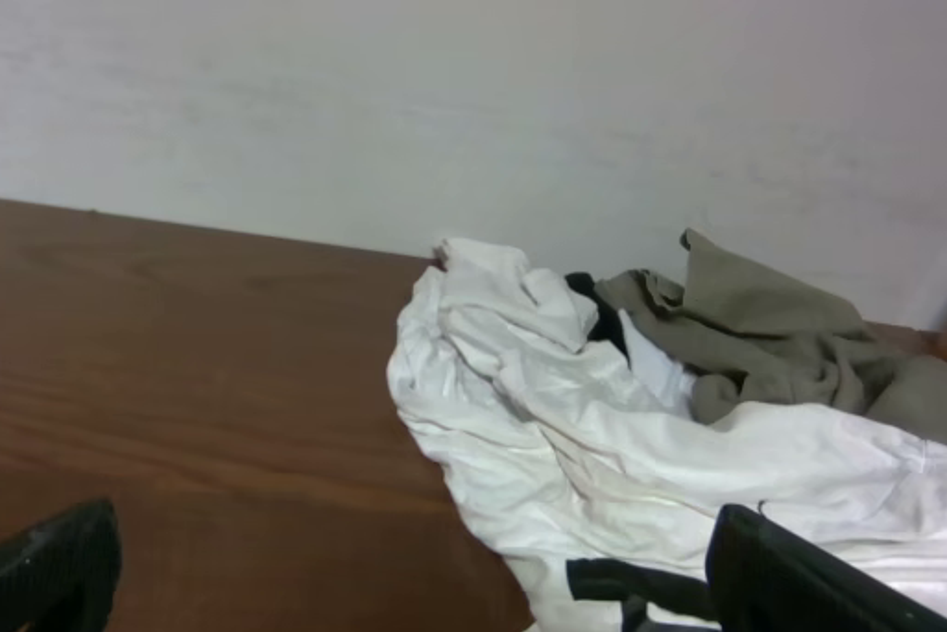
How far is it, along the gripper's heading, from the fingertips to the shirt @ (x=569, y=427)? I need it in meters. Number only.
0.22
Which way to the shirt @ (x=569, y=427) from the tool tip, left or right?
right
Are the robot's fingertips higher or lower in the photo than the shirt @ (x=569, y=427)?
lower
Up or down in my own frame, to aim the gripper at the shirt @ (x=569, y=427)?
down
